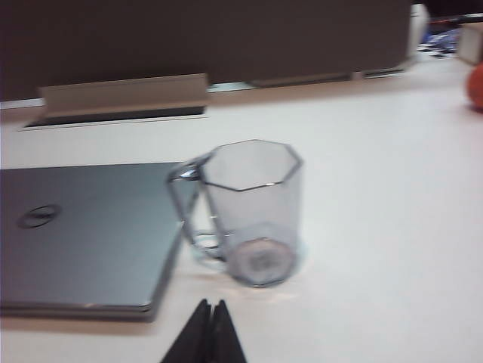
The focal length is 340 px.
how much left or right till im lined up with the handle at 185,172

1.7 inches to the left

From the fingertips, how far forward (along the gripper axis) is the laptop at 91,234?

7.8 inches

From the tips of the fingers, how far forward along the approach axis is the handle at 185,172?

6.7 inches

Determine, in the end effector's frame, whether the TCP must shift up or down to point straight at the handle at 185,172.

down

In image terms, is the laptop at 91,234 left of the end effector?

yes

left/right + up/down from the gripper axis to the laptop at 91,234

5.8 inches to the left / 5.6 inches down

